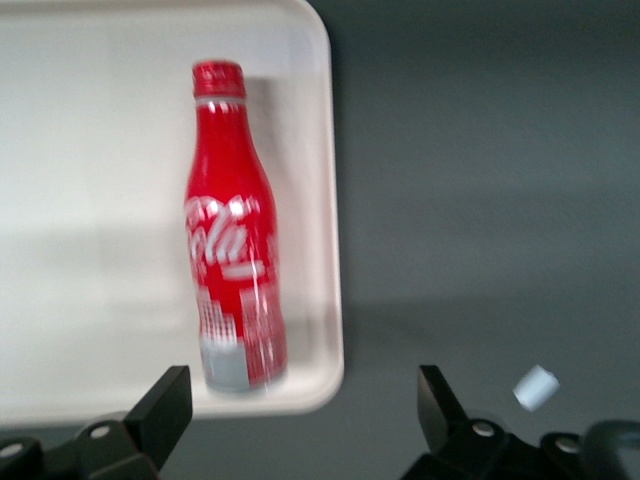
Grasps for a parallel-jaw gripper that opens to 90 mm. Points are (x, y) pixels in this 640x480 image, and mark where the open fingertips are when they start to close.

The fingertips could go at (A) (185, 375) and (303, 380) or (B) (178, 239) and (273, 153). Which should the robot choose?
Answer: B

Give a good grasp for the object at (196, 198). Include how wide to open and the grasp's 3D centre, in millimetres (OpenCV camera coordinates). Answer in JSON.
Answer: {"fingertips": [[177, 233], [296, 226]], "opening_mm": 72, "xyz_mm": [-53, -7, 235]}

